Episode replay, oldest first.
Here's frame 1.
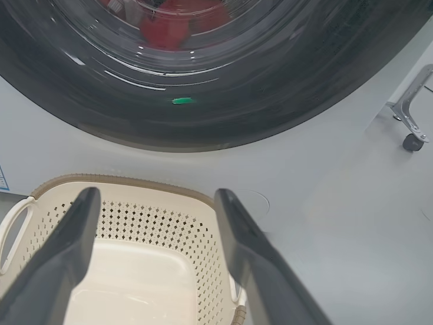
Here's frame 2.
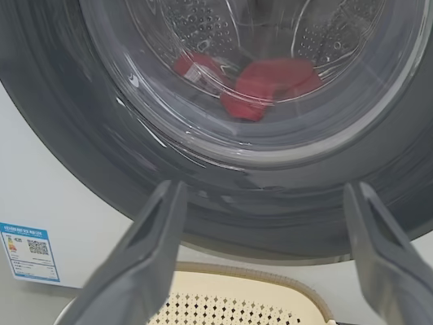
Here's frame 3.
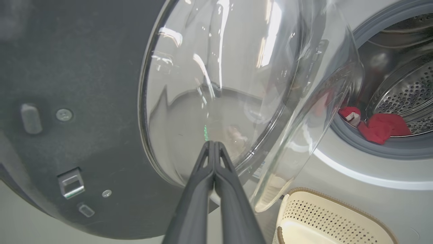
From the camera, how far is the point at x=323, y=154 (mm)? 453 millimeters
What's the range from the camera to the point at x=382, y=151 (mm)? 385 millimeters
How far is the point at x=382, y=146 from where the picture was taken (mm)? 381 millimeters
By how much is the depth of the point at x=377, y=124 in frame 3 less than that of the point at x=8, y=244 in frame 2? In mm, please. 167 millimeters
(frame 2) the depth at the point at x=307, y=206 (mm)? 378 millimeters
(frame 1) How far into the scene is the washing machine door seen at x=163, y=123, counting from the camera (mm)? 334 millimeters
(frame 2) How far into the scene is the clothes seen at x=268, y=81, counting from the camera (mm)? 451 millimeters
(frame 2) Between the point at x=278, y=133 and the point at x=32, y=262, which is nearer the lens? the point at x=278, y=133
